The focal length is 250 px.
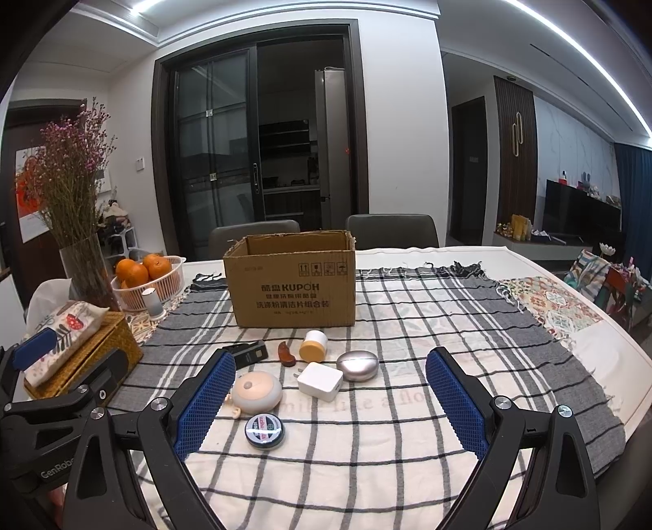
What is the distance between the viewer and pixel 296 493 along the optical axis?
7.54 inches

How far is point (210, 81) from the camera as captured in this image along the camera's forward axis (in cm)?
125.6

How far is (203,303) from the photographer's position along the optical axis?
1.873 feet

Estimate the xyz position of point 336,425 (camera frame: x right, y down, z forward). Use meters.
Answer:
(0.009, 0.180, 0.276)

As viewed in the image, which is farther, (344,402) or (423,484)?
(344,402)

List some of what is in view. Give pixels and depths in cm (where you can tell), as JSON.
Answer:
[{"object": "wicker box", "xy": [82, 342]}, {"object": "open cardboard box", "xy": [291, 279], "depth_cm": 42.3}, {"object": "small jar", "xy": [313, 346], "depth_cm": 36.9}, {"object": "round tin", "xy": [265, 431], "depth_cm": 25.0}, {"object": "silver oval case", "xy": [357, 365], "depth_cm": 34.1}, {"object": "pink round light", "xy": [256, 391], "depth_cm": 29.4}]

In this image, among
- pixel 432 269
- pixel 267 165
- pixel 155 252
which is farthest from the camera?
pixel 267 165

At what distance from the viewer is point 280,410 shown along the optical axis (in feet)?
0.985

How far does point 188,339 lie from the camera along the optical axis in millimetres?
438

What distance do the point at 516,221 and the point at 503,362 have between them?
2.613 meters

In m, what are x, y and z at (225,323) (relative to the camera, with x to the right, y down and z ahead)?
(-0.221, 0.089, 0.494)

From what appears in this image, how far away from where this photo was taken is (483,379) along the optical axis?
0.312 m

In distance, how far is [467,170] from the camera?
2887 mm

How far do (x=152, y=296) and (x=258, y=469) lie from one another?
0.469m

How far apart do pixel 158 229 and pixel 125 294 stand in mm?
1428

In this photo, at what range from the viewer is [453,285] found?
0.599 metres

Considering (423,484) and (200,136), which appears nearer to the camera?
(423,484)

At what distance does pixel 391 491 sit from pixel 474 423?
0.692ft
